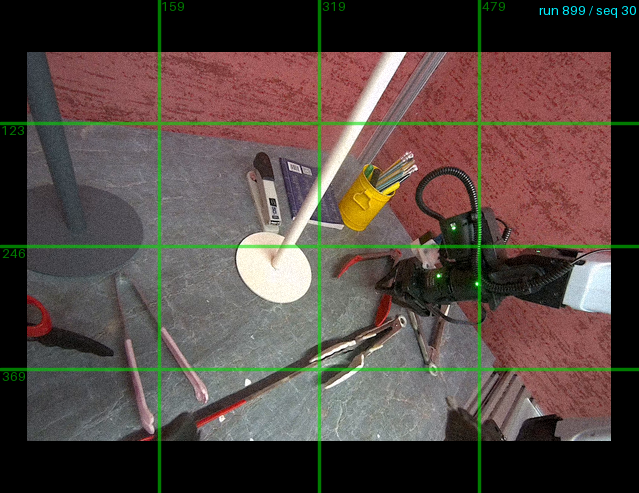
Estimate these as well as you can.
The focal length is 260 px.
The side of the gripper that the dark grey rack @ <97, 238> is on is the left.
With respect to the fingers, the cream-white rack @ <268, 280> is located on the left.
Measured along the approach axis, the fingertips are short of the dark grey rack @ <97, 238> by 25.8 centimeters.
